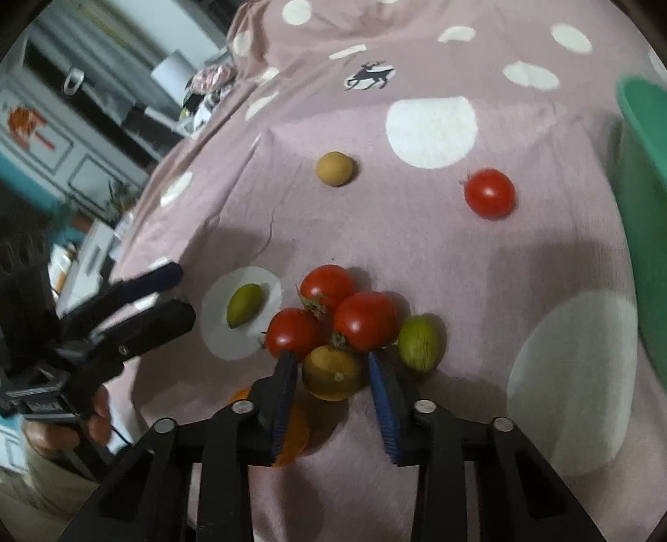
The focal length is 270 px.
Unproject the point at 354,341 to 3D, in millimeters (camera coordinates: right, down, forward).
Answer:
(9, 31, 116)

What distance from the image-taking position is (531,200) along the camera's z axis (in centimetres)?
11.4

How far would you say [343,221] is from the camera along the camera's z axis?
179mm

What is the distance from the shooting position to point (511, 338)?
0.307ft

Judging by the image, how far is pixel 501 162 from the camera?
13.8 cm

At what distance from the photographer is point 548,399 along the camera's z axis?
6.8 cm

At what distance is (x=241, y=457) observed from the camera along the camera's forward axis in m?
0.06

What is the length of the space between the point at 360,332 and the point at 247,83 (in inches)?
22.67

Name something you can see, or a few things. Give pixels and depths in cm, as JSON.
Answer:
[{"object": "green oval fruit", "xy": [421, 342], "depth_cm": 10.6}, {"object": "tan round fruit", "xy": [334, 169], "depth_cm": 18.4}, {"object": "brownish-yellow round fruit", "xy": [331, 375], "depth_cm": 10.6}, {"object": "lone tomato", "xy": [490, 194], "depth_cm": 11.8}]

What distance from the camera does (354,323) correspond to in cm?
11.6

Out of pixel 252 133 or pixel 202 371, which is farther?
pixel 252 133

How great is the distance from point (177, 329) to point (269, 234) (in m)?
0.11

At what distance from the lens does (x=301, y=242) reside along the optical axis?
186 mm

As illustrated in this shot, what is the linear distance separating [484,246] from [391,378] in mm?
85

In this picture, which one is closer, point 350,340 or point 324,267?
point 350,340

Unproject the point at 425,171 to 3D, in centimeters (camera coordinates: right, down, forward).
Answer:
(6.3, -6.9, 16.8)

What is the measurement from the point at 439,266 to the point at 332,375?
0.08m

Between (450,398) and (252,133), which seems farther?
(252,133)
